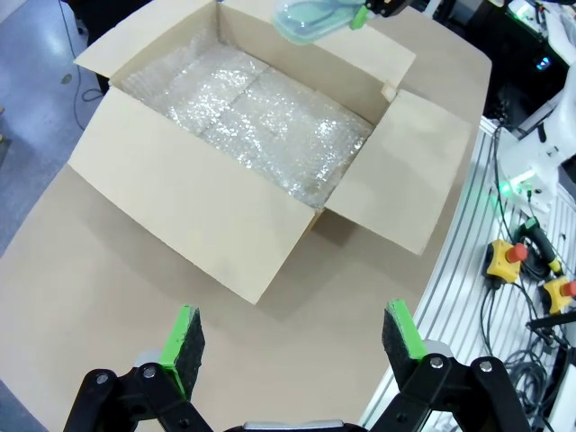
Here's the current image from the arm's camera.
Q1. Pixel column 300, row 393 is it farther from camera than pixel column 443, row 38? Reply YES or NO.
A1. NO

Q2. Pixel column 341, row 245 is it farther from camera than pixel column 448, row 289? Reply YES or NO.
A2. NO

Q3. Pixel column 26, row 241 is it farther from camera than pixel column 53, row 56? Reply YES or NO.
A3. NO

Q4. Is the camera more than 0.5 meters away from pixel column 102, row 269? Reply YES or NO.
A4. NO

